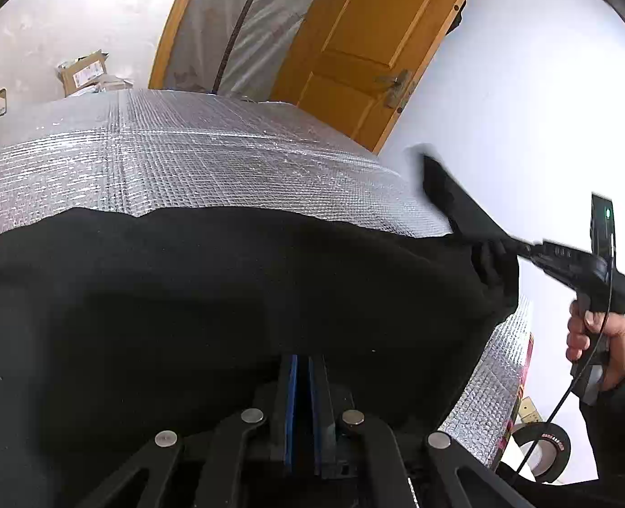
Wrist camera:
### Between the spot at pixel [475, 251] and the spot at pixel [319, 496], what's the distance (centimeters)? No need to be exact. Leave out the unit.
28

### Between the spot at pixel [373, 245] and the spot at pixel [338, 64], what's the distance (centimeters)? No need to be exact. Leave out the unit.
136

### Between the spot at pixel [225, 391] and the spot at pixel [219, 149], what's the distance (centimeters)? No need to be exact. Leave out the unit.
26

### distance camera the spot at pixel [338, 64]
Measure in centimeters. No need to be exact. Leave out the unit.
116

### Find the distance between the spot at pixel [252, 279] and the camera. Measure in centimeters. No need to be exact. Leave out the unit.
14

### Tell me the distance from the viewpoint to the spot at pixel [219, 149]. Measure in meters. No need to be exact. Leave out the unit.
0.28

